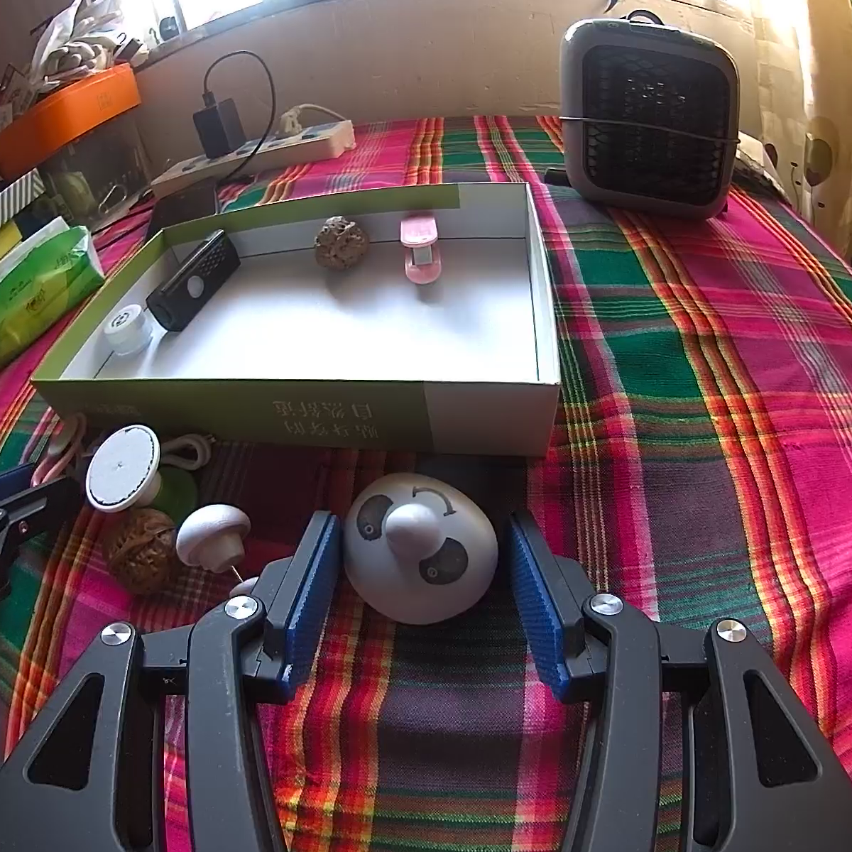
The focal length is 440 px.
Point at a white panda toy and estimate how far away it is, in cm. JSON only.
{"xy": [419, 546], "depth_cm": 10.1}
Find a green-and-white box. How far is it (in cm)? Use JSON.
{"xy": [359, 357], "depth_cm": 18.2}
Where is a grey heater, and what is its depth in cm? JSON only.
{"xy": [652, 97], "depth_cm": 18.0}
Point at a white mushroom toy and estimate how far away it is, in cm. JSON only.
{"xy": [209, 539], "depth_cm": 11.4}
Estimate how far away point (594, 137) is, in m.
0.215
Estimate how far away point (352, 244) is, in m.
0.212
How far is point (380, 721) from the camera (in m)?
0.094
